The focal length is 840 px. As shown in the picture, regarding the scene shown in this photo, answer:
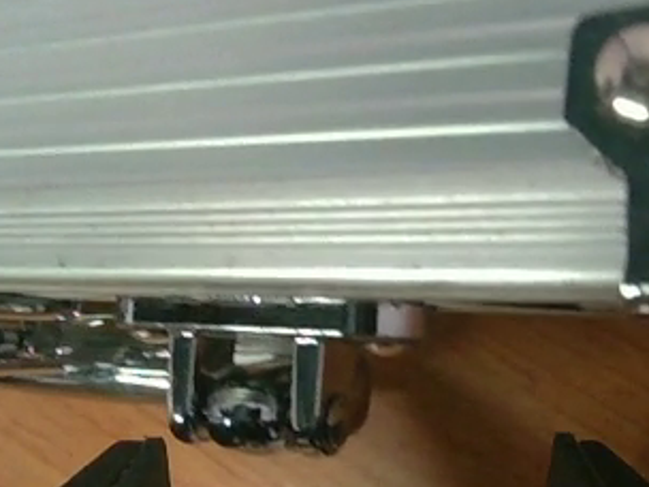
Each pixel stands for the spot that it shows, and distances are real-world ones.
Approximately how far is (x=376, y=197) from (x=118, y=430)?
0.322 ft

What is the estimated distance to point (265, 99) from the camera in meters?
0.067

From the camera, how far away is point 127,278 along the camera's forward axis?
0.226 feet

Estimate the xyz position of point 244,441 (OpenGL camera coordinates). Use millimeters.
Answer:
(-8, -21, -90)

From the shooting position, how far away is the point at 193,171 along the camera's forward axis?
69 millimetres

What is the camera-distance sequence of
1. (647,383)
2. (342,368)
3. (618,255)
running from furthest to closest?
1. (647,383)
2. (342,368)
3. (618,255)

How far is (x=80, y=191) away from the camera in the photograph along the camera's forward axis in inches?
2.87

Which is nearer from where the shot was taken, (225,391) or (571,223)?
(571,223)

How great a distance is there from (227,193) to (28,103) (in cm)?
2.4

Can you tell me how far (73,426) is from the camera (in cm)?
14.9

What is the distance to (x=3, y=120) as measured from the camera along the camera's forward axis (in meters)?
0.078

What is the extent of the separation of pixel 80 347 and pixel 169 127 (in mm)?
49

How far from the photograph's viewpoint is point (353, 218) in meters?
0.062

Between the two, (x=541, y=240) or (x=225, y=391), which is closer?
(x=541, y=240)

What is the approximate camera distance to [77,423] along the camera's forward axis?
0.148m

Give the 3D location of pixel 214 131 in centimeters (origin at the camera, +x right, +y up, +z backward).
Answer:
(-0.9, 0.9, -6.9)

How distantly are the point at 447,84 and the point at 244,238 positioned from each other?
2.0cm

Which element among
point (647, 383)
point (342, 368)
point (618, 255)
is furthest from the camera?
point (647, 383)

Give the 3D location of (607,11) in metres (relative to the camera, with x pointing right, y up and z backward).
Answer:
(0.019, 0.016, -0.055)

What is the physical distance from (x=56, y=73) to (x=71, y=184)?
0.037ft

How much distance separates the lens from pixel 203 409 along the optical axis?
0.089m
